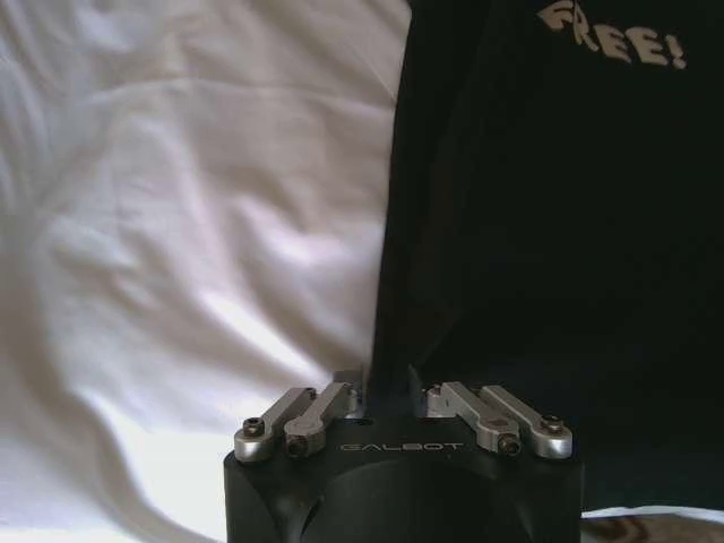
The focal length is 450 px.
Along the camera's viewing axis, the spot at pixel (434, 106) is 0.332 m out.
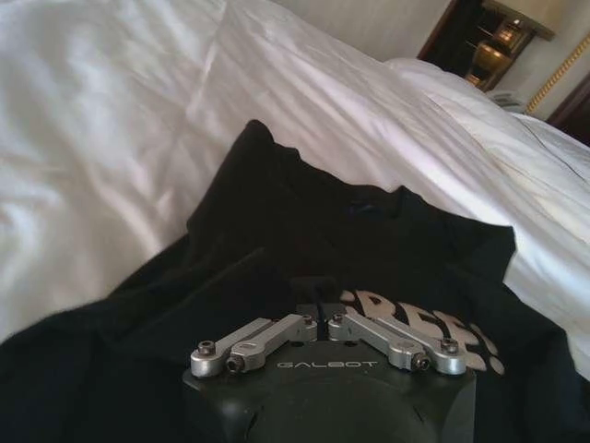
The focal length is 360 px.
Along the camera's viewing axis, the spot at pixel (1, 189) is 0.213 m out.
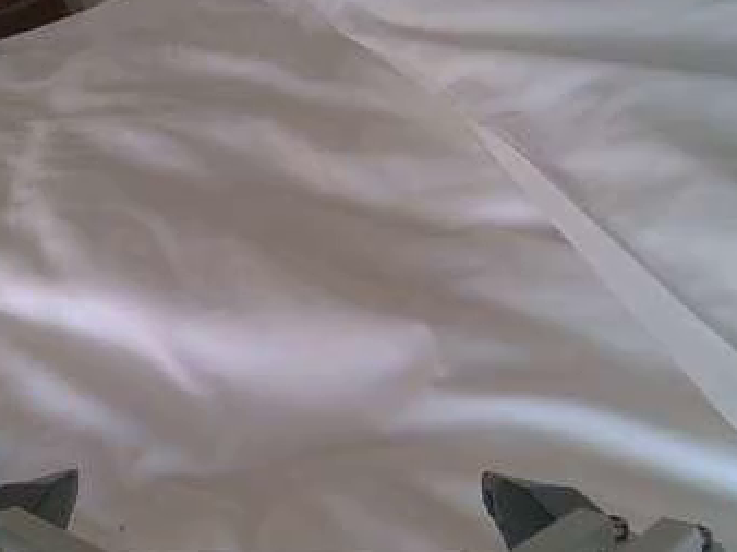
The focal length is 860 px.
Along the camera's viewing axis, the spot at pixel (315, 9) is 0.906 m out.
